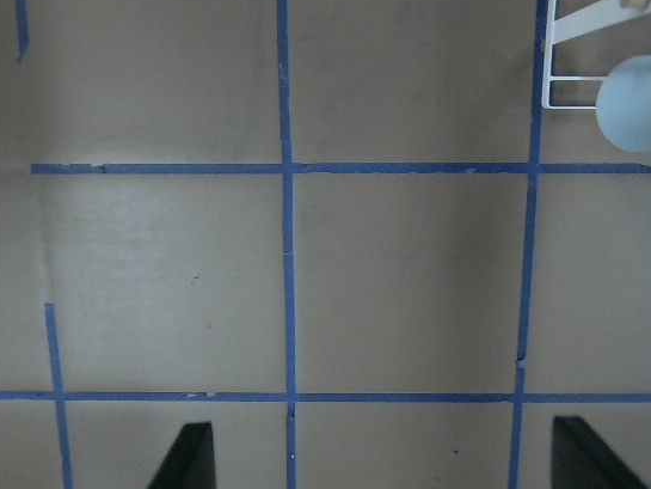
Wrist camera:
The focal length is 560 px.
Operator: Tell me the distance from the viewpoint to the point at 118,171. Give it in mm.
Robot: about 544mm
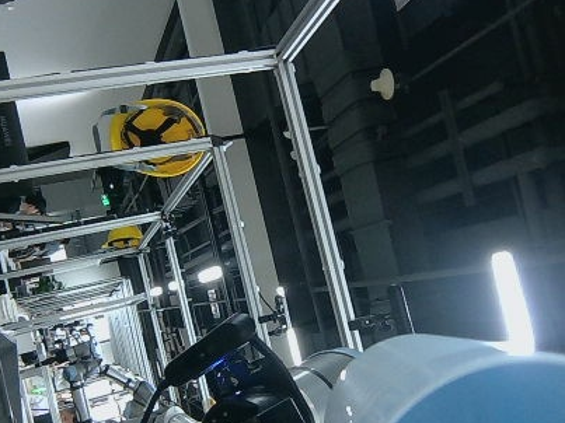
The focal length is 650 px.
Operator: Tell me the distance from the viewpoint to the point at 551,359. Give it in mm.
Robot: about 138mm
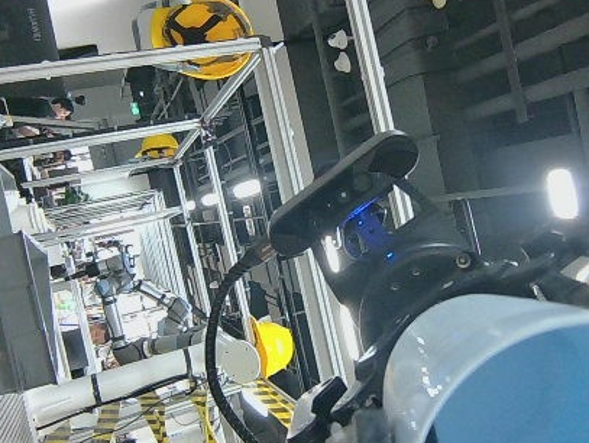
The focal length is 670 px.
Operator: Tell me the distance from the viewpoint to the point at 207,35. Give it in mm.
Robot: about 1820mm
